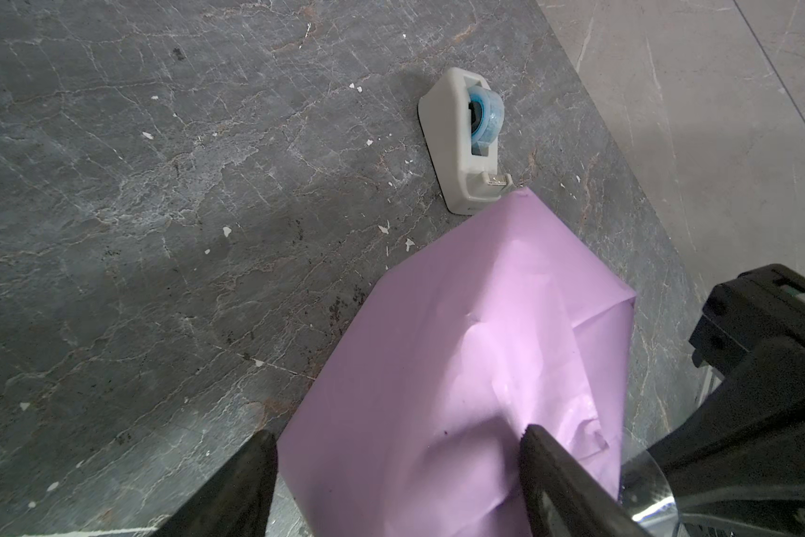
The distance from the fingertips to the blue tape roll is 0.266 m.
